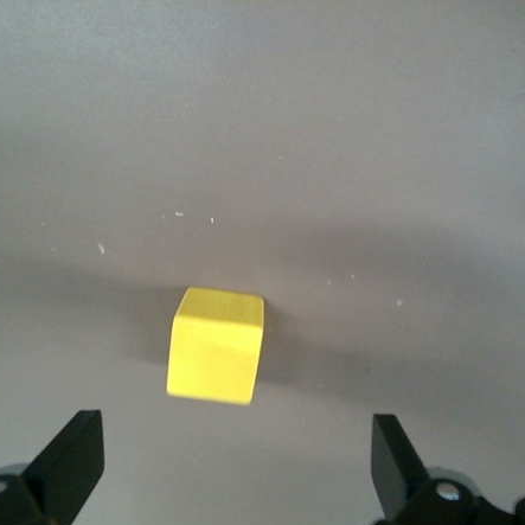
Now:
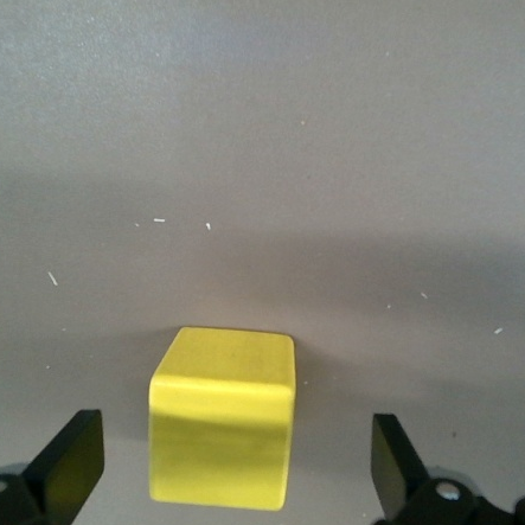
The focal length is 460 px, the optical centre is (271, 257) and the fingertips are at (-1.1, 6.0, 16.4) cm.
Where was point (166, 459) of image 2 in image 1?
[179, 368]
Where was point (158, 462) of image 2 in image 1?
[173, 369]
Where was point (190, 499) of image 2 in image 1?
[193, 393]
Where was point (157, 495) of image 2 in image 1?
[172, 390]
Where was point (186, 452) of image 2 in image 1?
[192, 364]
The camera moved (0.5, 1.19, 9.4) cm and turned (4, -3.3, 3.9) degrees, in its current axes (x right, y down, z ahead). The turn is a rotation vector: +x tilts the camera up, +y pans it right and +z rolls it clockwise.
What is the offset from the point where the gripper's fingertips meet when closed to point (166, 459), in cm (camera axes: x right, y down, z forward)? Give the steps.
Same point in image 1: (179, 368)
Lens distortion: small
Corrected for the turn = (179, 368) rotated by (-4, 3.3, -3.9) degrees = (214, 407)
Disparity in y = 407 - 459 = -52 px
Pixels from centre = 407 - 257 = 150 px
Depth = (focal length · move down - pixels from centre · move ahead) / disparity = (460 · 1.19 - 150 · 9.4) / (-52) = (547.4 - 1410) / (-52) = -862.6 / (-52) = 16.6 cm
Right of the camera = (x - centre x) · depth / focal length = (166 - 271) · 16.6 / 460 = -3.8 cm
Down from the camera = (y - centre y) · depth / focal length = (459 - 257) · 16.6 / 460 = 7.3 cm
From the fingertips = (right, down, depth) - fingertips = (-3.8, 7.3, 16.6) - (-1.1, 6.0, 16.4) = (-2.7, 1.3, 0.2) cm
Between the fingers? maybe
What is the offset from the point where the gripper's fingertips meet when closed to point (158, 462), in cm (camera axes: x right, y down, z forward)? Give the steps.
Same point in image 1: (173, 369)
Lens distortion: small
Corrected for the turn = (173, 369) rotated by (-4, 3.3, -3.9) degrees = (208, 408)
Disparity in y = 408 - 462 = -54 px
Pixels from centre = 408 - 257 = 151 px
Depth = (focal length · move down - pixels from centre · move ahead) / disparity = (460 · 1.19 - 151 · 9.4) / (-54) = (547.4 - 1419.4) / (-54) = -872 / (-54) = 16.1 cm
Right of the camera = (x - centre x) · depth / focal length = (158 - 271) · 16.1 / 460 = -4.0 cm
Down from the camera = (y - centre y) · depth / focal length = (462 - 257) · 16.1 / 460 = 7.2 cm
From the fingertips = (right, down, depth) - fingertips = (-4.0, 7.2, 16.1) - (-1.1, 6.0, 16.4) = (-2.9, 1.2, -0.3) cm
Between the fingers? maybe
